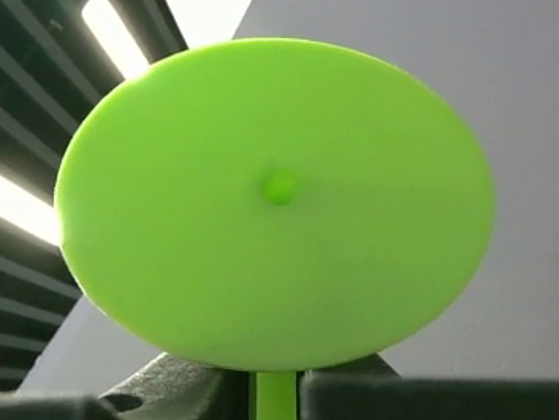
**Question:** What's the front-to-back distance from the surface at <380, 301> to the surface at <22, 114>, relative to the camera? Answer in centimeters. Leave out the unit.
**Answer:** 219.1

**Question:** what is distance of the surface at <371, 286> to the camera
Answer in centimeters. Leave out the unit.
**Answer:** 9.1

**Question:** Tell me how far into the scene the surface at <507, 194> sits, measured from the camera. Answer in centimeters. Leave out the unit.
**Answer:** 67.8

